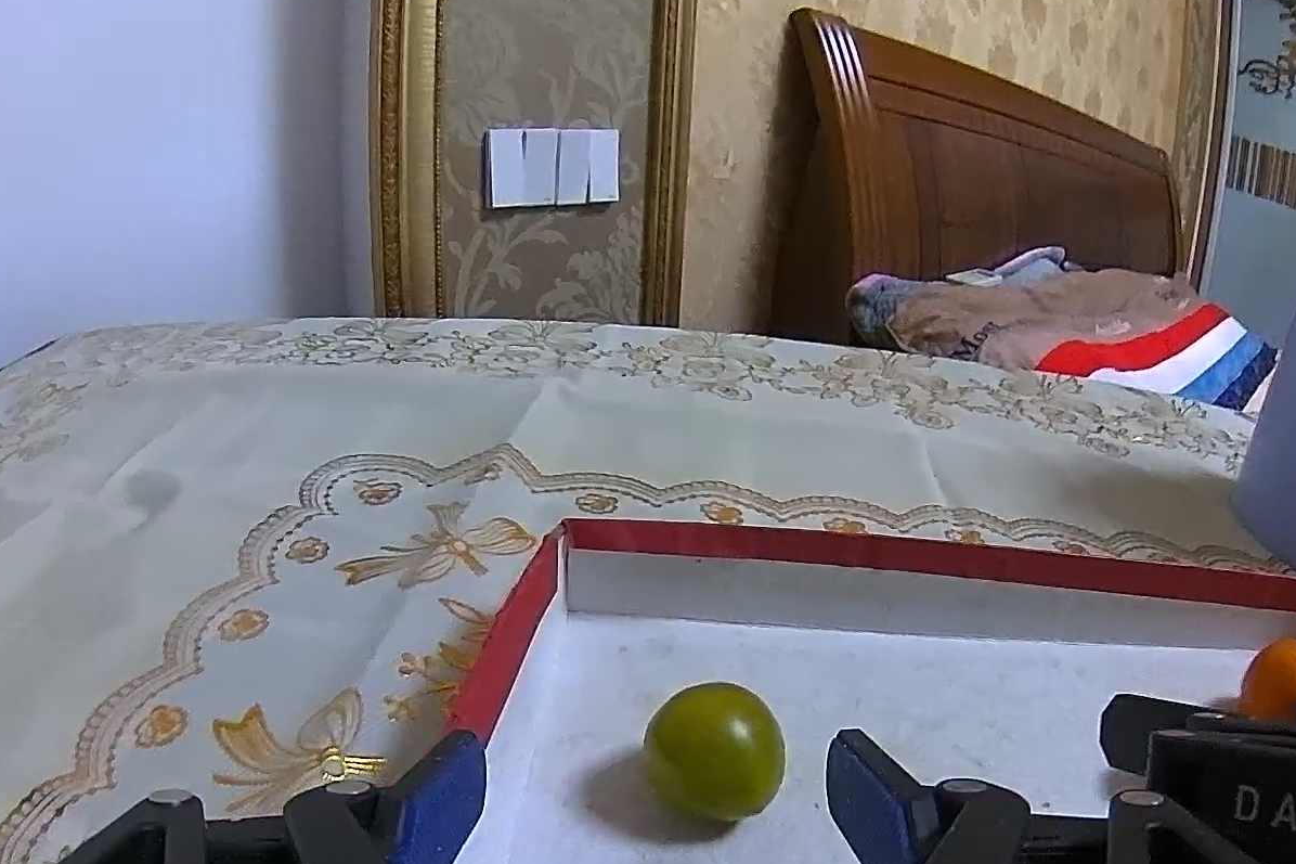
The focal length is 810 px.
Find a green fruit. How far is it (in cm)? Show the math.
Position in the image: (716, 747)
Edge pixels: (646, 752), (785, 752)
Apparent size = 785 − 646 = 139 px
Real size ≈ 3.4 cm
Distance from the camera = focal length × real size / apparent size = 810 × 3.4 / 139 = 19.8 cm
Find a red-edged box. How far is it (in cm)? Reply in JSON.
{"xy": [975, 659], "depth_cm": 26.0}
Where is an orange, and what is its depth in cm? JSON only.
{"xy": [1288, 669], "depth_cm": 20.9}
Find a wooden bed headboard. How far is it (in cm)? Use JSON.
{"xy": [938, 165], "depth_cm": 121.1}
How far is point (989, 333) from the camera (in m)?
0.986
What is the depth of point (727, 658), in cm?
25.6
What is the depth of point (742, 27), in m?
0.980
